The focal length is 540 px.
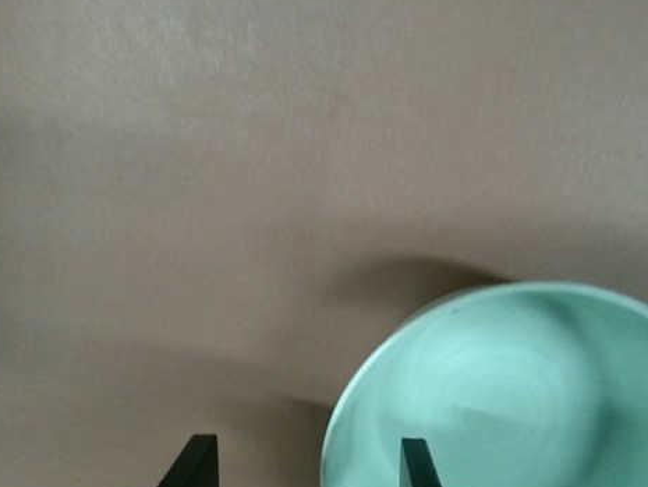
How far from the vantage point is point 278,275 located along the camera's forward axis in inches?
7.60

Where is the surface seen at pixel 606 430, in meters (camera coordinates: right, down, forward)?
(0.101, 0.067, 0.185)

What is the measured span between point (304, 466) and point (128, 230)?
0.362ft

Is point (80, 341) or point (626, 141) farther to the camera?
point (80, 341)

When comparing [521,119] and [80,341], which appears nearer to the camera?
[521,119]

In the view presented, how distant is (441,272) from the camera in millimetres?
187

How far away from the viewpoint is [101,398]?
208mm

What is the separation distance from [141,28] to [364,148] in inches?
3.29

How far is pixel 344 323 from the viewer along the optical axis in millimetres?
194

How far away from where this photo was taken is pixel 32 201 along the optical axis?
198 mm

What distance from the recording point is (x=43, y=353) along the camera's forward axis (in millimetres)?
207

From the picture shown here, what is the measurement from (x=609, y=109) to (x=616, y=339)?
7.5 centimetres

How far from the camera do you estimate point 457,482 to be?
0.644 feet

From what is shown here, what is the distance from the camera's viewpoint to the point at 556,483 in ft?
0.631

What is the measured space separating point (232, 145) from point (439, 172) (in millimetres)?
71

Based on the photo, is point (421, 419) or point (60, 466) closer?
point (421, 419)

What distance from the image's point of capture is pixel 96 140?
192 mm

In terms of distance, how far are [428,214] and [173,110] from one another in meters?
0.093

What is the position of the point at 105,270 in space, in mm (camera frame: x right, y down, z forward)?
(-80, 10, 199)

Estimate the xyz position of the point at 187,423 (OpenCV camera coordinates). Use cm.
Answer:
(-5.3, 7.0, 20.6)
